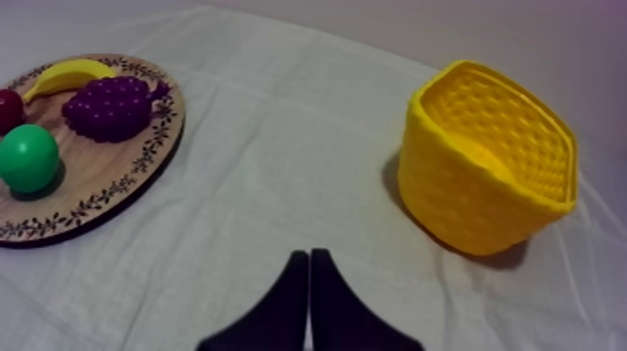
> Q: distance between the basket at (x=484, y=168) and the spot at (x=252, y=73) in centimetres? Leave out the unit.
32.3
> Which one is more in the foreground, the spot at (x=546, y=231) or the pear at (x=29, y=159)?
pear at (x=29, y=159)
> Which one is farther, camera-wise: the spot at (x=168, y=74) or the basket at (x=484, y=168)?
spot at (x=168, y=74)
